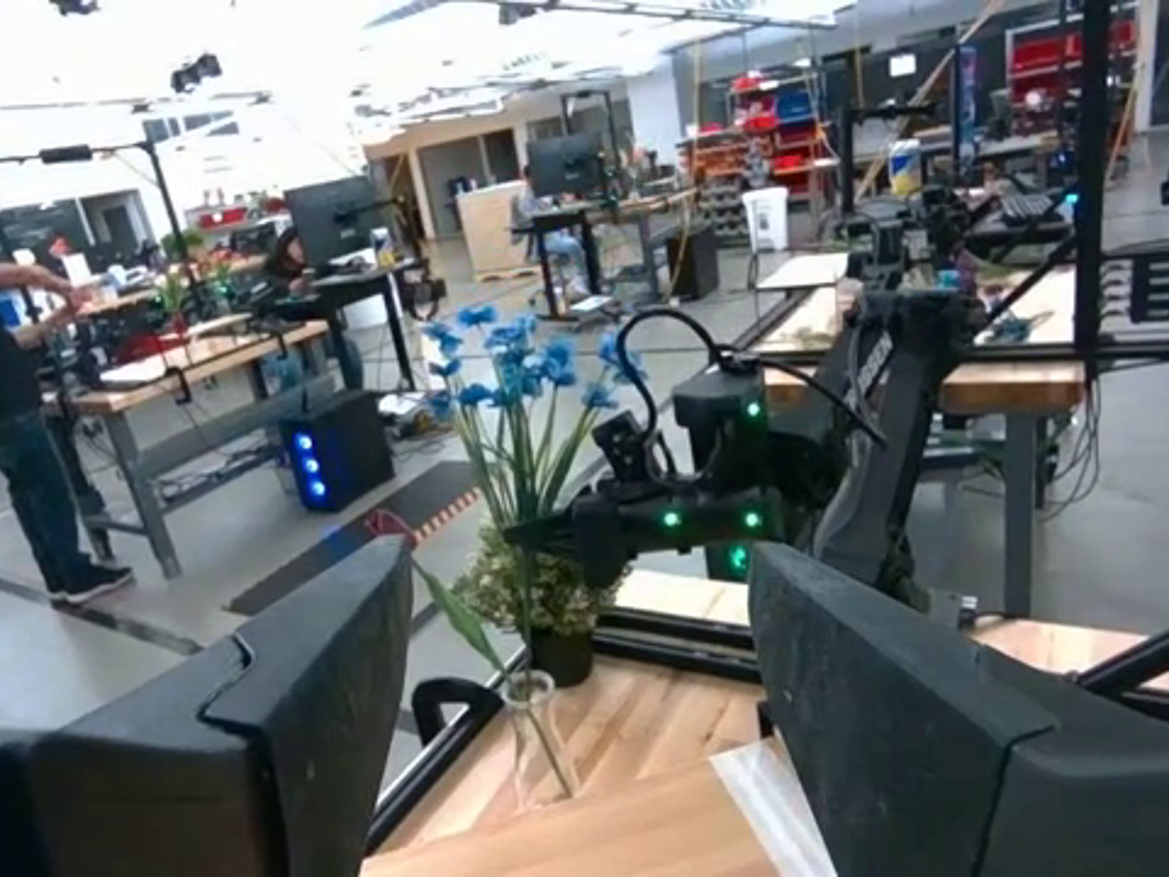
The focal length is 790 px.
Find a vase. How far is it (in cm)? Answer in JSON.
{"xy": [561, 649], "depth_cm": 86.1}
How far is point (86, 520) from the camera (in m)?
3.736
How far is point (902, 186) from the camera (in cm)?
270.5
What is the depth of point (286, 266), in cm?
412.5
